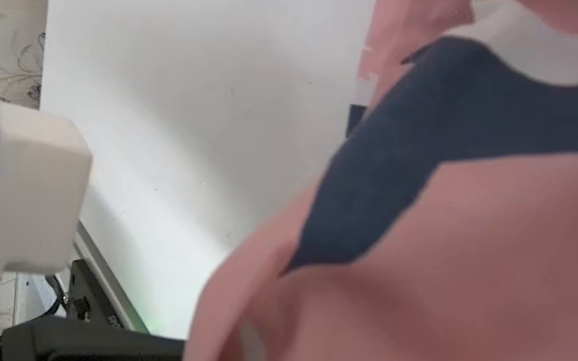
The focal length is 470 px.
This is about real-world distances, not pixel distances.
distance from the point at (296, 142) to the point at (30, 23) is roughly 421mm
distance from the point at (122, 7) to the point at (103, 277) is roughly 191mm
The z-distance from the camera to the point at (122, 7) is 293mm.
